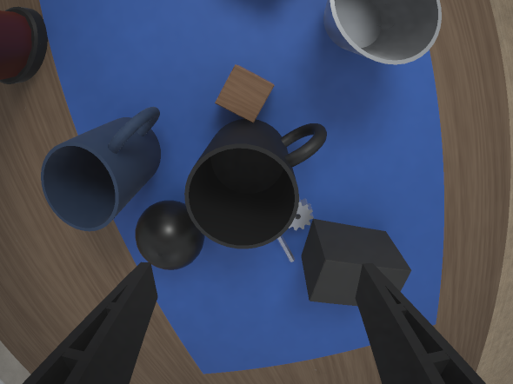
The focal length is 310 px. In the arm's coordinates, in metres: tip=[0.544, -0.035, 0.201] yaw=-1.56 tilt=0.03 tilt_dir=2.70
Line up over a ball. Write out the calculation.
Ball: at (168, 235)
Where the gripper would land: (260, 144)
Gap right in the picture ≈ -0.082 m
Gap up in the picture ≈ -0.068 m
Picture right, in the arm's axes = (cos(yaw), sin(yaw)) = (cos(-1.56), sin(-1.56)) = (0.011, -1.000)
Picture up, in the arm's axes = (-sin(yaw), cos(yaw)) = (1.000, 0.011)
Move = gap right × picture right + gap up × picture up = -0.082 × (0.011, -1.000) + (-0.068) × (1.000, 0.011) = (-0.069, 0.081) m
Goal = tip + move = (0.544, -0.035) + (-0.069, 0.081) = (0.475, 0.046) m
Length of the move = √((-0.069)² + 0.081²) = 0.106 m
Already lined up (within 0.02 m)? 0.106 ≥ 0.02, so no
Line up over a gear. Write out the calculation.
Gear: at (303, 215)
Where the gripper would land: (260, 144)
Gap right in the picture ≈ 0.043 m
Gap up in the picture ≈ -0.070 m
Picture right, in the arm's axes = (cos(yaw), sin(yaw)) = (cos(-1.56), sin(-1.56)) = (0.011, -1.000)
Picture up, in the arm's axes = (-sin(yaw), cos(yaw)) = (1.000, 0.011)
Move = gap right × picture right + gap up × picture up = 0.043 × (0.011, -1.000) + (-0.070) × (1.000, 0.011) = (-0.070, -0.044) m
Goal = tip + move = (0.544, -0.035) + (-0.070, -0.044) = (0.474, -0.079) m
Length of the move = √((-0.070)² + (-0.044)²) = 0.083 m
Already lined up (within 0.02 m)? 0.083 ≥ 0.02, so no
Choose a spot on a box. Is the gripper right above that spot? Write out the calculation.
Box: at (343, 260)
Where the gripper would land: (260, 144)
Gap right in the picture ≈ 0.074 m
Gap up in the picture ≈ -0.086 m
Picture right, in the arm's axes = (cos(yaw), sin(yaw)) = (cos(-1.56), sin(-1.56)) = (0.011, -1.000)
Picture up, in the arm's axes = (-sin(yaw), cos(yaw)) = (1.000, 0.011)
Move = gap right × picture right + gap up × picture up = 0.074 × (0.011, -1.000) + (-0.086) × (1.000, 0.011) = (-0.085, -0.075) m
Goal = tip + move = (0.544, -0.035) + (-0.085, -0.075) = (0.459, -0.110) m
Length of the move = √((-0.085)² + (-0.075)²) = 0.113 m
Lined up (within 0.02 m)? 0.113 ≥ 0.02, so no
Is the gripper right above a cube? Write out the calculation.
Cube: at (244, 93)
Where the gripper would land: (260, 144)
Gap right in the picture ≈ -0.013 m
Gap up in the picture ≈ 0.052 m
Picture right, in the arm's axes = (cos(yaw), sin(yaw)) = (cos(-1.56), sin(-1.56)) = (0.011, -1.000)
Picture up, in the arm's axes = (-sin(yaw), cos(yaw)) = (1.000, 0.011)
Move = gap right × picture right + gap up × picture up = -0.013 × (0.011, -1.000) + 0.052 × (1.000, 0.011) = (0.052, 0.014) m
Goal = tip + move = (0.544, -0.035) + (0.052, 0.014) = (0.596, -0.021) m
Length of the move = √(0.052² + 0.014²) = 0.054 m
Lined up (within 0.02 m)? 0.054 ≥ 0.02, so no
